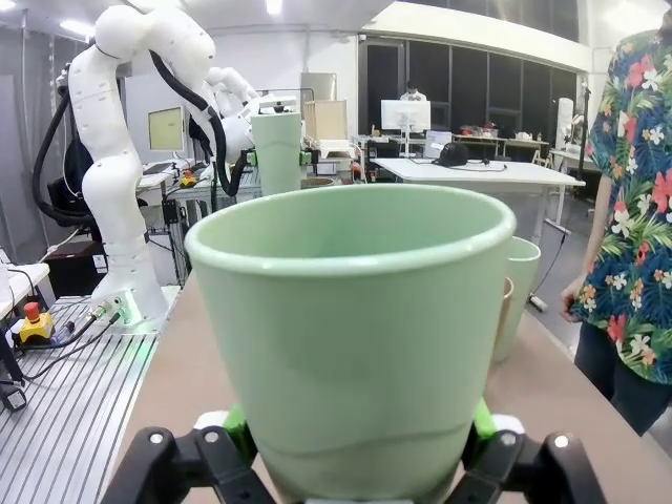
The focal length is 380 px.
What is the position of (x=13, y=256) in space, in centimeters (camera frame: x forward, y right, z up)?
(291.5, -339.1, 7.6)

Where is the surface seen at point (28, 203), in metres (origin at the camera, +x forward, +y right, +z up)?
(3.182, -3.441, 0.682)

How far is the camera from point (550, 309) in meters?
2.22

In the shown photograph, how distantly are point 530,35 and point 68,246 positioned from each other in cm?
767.5

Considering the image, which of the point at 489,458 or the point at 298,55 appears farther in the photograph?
the point at 298,55

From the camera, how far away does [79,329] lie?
78.3 cm

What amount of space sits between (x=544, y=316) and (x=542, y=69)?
625.7 centimetres

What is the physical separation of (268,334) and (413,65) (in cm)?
710.0

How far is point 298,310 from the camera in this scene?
6.1cm

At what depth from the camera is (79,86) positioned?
0.59 m

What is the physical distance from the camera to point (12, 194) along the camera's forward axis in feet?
9.46

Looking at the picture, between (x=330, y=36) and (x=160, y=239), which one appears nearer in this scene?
(x=160, y=239)

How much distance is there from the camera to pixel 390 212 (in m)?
0.12

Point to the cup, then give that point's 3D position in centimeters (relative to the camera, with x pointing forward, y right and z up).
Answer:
(352,336), at (6.2, 0.3, -1.2)

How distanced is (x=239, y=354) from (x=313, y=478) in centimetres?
3.9

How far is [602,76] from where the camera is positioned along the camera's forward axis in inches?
192.82

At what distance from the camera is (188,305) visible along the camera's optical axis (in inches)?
25.30
